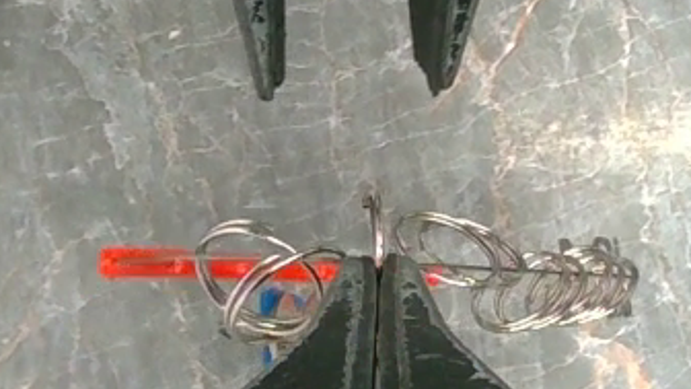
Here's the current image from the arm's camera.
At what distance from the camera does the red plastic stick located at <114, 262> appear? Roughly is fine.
0.36 m
